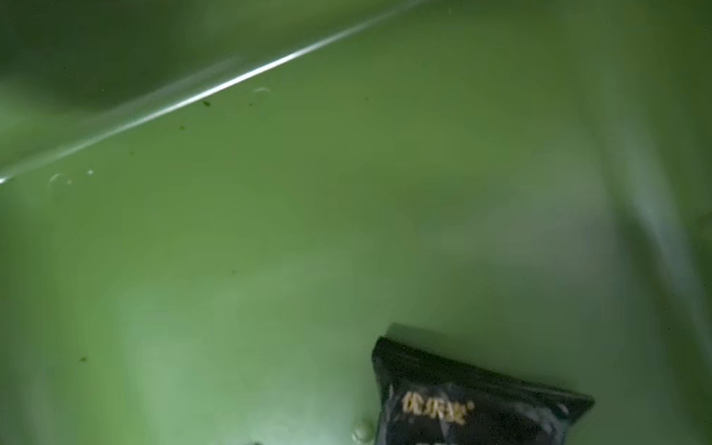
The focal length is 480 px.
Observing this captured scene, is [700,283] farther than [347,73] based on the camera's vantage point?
No

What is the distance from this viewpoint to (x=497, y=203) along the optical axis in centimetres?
12.4

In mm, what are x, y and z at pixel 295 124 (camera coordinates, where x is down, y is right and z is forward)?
(-24, -15, 140)

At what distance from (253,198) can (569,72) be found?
9.0cm

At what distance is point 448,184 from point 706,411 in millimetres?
85

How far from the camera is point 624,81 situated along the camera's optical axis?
11.4 centimetres

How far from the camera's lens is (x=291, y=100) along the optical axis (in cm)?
14.1

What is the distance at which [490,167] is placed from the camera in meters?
0.13

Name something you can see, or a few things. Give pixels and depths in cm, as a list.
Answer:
- drawer (496, 234): 12.4 cm

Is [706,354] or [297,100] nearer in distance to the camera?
[706,354]

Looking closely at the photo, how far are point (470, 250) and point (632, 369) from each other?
0.05m

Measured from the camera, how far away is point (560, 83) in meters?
0.12

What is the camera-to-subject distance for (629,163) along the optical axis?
11.4 cm

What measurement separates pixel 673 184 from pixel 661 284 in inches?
0.93

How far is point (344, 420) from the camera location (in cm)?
12.7

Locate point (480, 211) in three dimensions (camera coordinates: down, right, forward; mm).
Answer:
(-3, 33, 125)

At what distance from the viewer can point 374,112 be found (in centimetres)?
13.5
